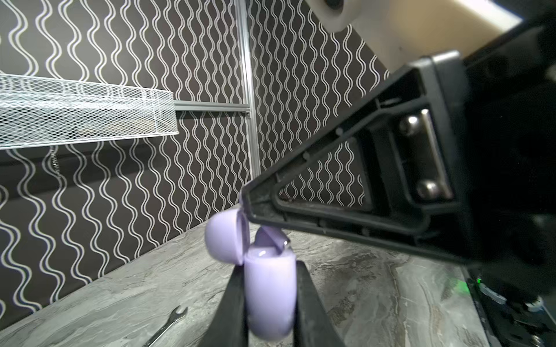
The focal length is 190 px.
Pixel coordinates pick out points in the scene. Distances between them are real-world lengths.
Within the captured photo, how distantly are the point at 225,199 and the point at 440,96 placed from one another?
841mm

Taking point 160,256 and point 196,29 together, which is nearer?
point 160,256

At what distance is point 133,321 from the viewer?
1.142 feet

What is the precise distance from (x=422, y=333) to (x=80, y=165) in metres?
0.748

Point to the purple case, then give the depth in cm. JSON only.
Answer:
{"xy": [269, 300], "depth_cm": 6.5}

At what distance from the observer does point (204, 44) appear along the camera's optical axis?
752 mm

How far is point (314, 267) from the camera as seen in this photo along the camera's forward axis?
1.452 feet

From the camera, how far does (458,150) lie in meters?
0.061

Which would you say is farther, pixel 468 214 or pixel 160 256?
pixel 160 256

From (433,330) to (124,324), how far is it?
508 millimetres

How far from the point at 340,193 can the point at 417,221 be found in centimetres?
74.1

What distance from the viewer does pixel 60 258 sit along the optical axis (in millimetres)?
442

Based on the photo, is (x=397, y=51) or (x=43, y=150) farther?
(x=43, y=150)

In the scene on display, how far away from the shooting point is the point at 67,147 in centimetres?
45.1

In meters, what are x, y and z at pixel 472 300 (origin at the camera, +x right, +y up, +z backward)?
(0.340, -0.221, -0.333)

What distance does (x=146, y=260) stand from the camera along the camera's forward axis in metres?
0.516

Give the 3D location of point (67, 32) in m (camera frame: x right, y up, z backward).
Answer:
(-0.479, 0.282, -0.449)

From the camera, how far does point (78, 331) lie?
0.339 meters
